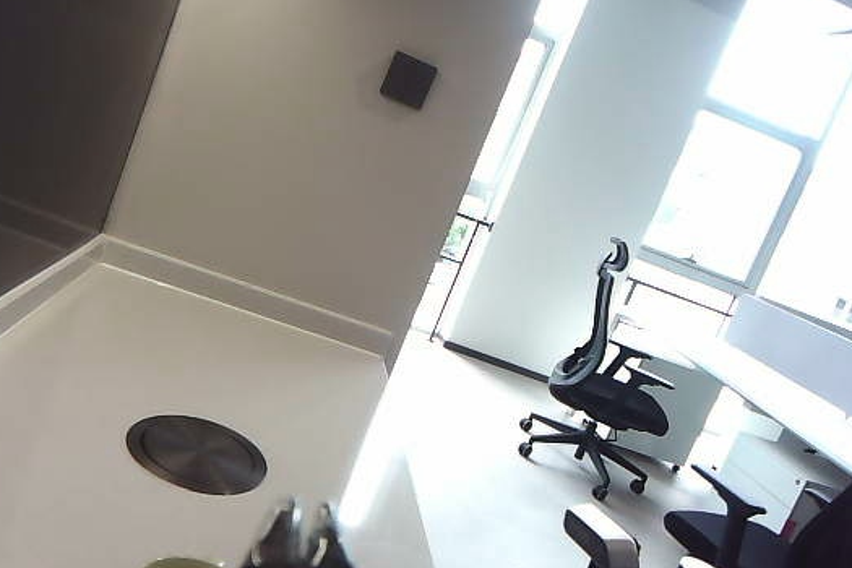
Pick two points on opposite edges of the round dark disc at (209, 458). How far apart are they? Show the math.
Real size ≈ 16.5 cm
Edge pixels: (128, 431), (263, 476)
Size in the image = sqrt((263 - 128)^2 + (476 - 431)^2) = 142 px
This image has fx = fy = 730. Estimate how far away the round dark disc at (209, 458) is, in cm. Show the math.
Distance = focal length * real size / size in the image = 730 * 16.5 / 142 = 84.8 cm
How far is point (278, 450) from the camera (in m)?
0.939
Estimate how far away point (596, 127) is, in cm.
414.3
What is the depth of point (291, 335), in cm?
138.9
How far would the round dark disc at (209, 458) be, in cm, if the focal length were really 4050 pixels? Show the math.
Distance = focal length * real size / size in the image = 4050 * 16.5 / 142 = 470.6 cm
